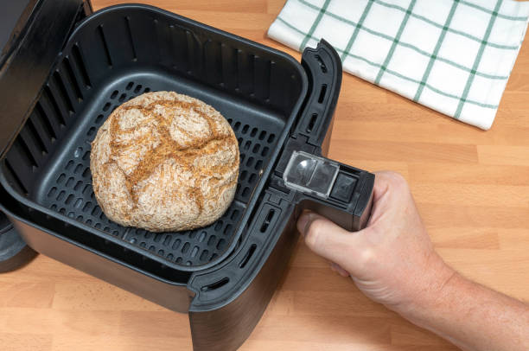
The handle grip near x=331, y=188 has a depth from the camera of 87 centimetres.
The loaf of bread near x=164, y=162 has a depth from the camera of 95 centimetres.
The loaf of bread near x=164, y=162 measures 16 centimetres across.
